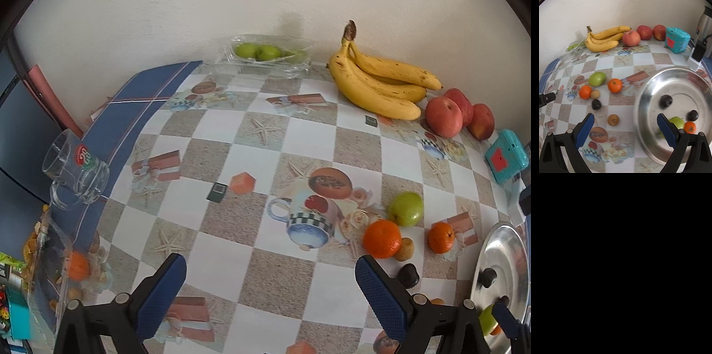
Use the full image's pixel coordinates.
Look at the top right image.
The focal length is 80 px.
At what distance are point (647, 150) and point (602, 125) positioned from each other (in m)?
0.117

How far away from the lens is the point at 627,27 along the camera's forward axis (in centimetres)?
29.4

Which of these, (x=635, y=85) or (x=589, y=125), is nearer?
(x=589, y=125)

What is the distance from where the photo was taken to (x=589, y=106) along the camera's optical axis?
20.4 cm

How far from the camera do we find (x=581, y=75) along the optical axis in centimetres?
27.4

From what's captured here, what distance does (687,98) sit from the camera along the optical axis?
0.166 m

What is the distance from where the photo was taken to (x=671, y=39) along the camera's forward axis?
0.227 metres

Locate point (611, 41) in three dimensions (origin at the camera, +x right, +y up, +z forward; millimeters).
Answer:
(-59, 187, 298)

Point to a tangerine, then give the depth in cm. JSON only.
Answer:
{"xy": [690, 127], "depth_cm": 10.7}

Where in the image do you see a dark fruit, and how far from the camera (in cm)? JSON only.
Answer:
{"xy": [596, 104], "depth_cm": 18.3}

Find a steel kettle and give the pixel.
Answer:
(708, 23)

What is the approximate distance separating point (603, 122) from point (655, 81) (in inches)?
6.19

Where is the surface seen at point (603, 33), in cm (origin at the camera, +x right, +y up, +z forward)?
(-10.1, 24.8, 30.7)

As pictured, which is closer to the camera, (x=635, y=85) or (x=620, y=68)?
(x=635, y=85)

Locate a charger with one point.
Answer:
(697, 53)

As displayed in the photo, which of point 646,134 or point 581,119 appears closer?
point 646,134

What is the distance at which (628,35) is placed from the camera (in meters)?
0.266

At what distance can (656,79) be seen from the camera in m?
0.182

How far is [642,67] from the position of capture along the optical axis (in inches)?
9.33

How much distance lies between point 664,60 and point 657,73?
0.332 ft

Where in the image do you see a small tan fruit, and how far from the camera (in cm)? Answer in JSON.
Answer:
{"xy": [595, 94], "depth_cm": 19.9}

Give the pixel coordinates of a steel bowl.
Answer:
(705,85)

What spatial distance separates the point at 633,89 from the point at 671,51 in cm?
22.3
